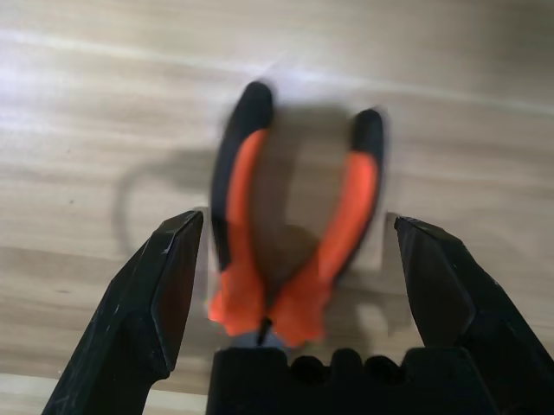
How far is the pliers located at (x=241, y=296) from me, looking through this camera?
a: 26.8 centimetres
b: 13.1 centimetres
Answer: b
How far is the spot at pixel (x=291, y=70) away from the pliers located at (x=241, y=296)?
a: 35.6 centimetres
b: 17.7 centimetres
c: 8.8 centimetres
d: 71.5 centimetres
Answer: c
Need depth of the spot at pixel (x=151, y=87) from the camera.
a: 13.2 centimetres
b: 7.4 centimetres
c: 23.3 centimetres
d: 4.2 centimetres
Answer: a
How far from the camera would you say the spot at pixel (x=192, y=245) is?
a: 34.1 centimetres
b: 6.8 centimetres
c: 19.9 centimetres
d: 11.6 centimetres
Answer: d
